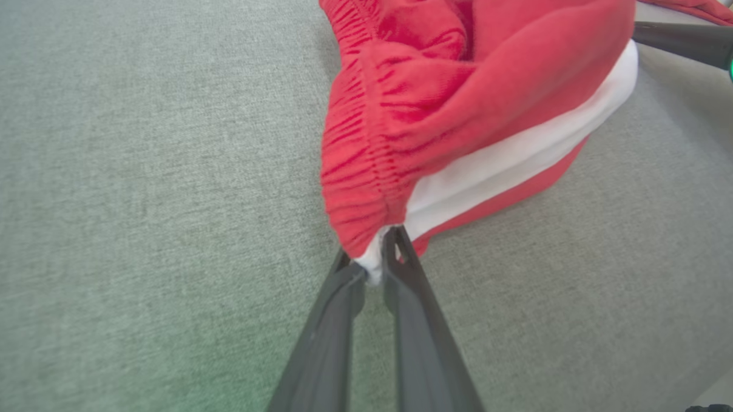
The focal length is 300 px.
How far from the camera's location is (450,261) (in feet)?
0.38

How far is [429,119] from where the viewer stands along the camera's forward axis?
0.261ft

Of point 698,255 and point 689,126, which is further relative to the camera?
point 689,126

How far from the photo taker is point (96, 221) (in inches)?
4.23

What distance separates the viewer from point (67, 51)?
16.0 centimetres

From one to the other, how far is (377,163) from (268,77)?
0.11m

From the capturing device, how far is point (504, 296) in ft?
0.37

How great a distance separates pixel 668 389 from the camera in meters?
0.10

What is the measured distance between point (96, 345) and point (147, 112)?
0.10 metres

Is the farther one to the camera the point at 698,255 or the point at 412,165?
the point at 698,255

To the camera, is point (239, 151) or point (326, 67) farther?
point (326, 67)

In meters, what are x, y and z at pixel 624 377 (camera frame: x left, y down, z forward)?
(-0.098, 0.065, 0.103)

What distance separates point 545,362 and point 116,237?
6.45 inches

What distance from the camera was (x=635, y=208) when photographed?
145mm

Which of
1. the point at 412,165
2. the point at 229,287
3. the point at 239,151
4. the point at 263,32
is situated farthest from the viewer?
the point at 263,32

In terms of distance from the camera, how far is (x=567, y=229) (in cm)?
13.2

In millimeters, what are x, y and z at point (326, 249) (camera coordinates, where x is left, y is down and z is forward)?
(15, 16, 112)

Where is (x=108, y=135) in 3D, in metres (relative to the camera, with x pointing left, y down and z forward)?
(0.113, -0.031, 0.128)

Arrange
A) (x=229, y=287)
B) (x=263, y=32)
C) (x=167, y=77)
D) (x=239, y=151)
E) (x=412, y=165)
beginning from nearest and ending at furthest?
1. (x=412, y=165)
2. (x=229, y=287)
3. (x=239, y=151)
4. (x=167, y=77)
5. (x=263, y=32)

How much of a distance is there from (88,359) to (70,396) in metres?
0.01

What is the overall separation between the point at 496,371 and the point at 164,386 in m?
0.11

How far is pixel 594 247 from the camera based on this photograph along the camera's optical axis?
130 mm

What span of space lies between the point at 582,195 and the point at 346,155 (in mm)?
130
